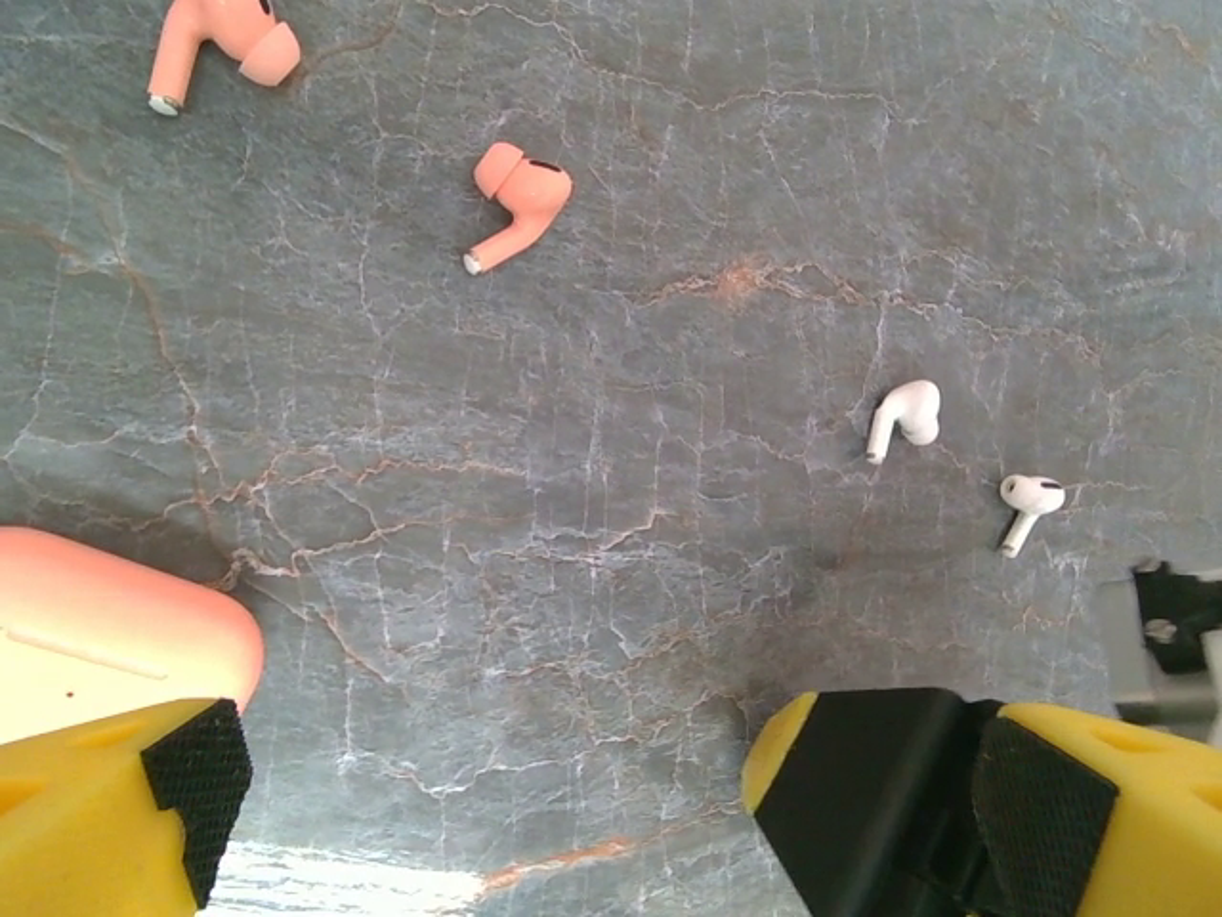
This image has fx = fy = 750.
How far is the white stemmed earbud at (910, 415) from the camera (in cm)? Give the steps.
Actual span ≈ 2.4 cm
Edges: (869, 433), (940, 404)
Span in pixels = √((940 - 869)² + (433 - 404)²) = 77 px
Depth = focal length · actual span / span in pixels = 750 · 2.4 / 77 = 23.4 cm
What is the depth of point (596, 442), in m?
0.20
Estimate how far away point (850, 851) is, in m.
0.17
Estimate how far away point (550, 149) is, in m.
0.19
